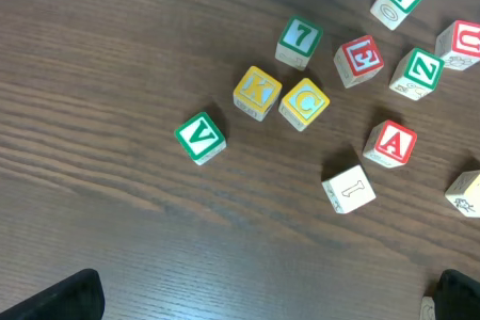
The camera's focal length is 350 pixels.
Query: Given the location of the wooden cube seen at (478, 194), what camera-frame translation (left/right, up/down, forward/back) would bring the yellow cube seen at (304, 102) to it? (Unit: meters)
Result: Right by 0.145 m, down by 0.075 m and forward by 0.002 m
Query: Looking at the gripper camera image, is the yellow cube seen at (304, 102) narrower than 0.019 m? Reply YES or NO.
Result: NO
